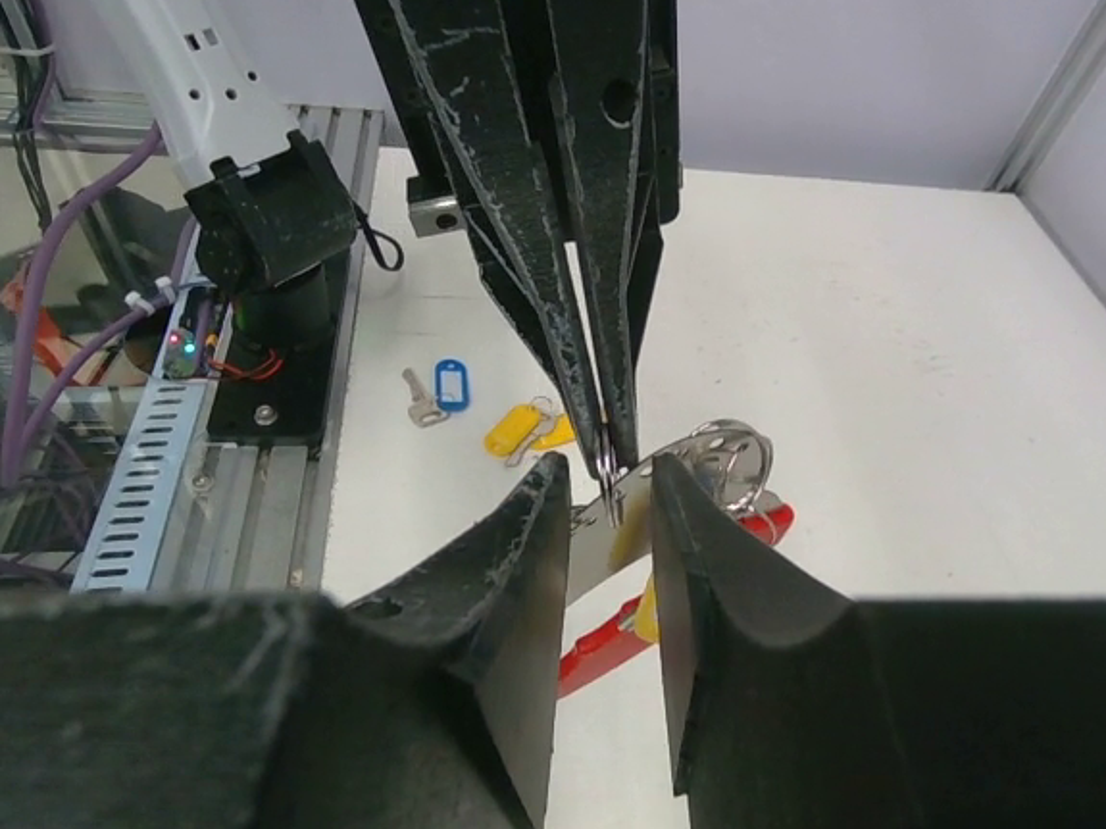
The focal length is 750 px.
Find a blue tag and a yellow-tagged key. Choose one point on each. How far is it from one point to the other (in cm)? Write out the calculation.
Blue tag: pixel (451, 370), depth ≈ 53.5 cm
Yellow-tagged key: pixel (524, 418), depth ≈ 51.4 cm
Difference across the image ≈ 6.4 cm
Depth difference = 53.5 - 51.4 = 2.1 cm
Distance = √(difference across the image² + depth difference²) = √(6.4² + 2.1²) = 6.7 cm
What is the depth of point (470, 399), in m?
0.524
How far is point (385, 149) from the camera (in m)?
0.711
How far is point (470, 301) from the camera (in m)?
0.588
